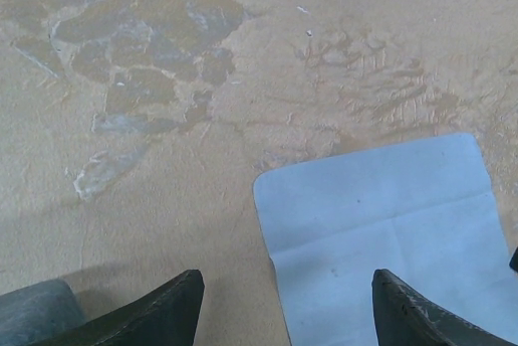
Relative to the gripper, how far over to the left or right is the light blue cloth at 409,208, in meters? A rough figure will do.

0.06 meters right to line up with the light blue cloth at 409,208.

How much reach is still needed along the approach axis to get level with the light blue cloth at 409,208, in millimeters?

Still 59 millimeters.

